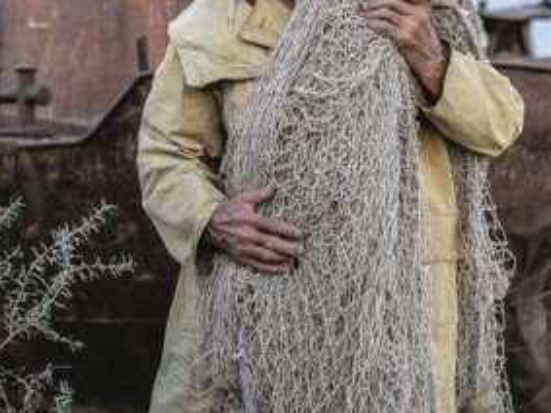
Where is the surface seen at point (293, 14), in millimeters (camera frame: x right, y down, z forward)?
(35, -386, 3708)

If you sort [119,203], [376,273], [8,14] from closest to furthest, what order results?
[376,273]
[119,203]
[8,14]

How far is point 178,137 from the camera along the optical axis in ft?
12.5

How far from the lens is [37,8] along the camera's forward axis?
21.0 ft

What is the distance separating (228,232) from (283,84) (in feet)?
1.01

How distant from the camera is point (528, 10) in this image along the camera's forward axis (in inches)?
549

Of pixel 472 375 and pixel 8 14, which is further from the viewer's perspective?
pixel 8 14

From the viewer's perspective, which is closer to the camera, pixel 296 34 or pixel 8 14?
pixel 296 34

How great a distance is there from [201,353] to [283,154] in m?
0.44

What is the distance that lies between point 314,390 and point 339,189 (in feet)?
1.29

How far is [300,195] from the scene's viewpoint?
360 centimetres

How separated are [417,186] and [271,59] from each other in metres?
0.39

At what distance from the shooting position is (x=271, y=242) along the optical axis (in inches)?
141

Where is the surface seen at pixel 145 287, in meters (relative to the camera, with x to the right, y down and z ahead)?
(-0.39, 0.24, 5.51)

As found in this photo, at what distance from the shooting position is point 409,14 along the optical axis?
3.60 metres

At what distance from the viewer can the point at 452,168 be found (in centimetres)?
391

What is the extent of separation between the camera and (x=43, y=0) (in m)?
6.39

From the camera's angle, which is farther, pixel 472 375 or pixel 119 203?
pixel 119 203

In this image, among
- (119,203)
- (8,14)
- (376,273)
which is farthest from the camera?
(8,14)

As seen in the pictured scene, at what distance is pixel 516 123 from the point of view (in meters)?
3.71

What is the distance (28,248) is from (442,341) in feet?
6.98

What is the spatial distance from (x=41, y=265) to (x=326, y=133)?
85.4 inches

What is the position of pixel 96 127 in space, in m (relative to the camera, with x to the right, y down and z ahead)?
(-0.51, -0.23, 5.32)
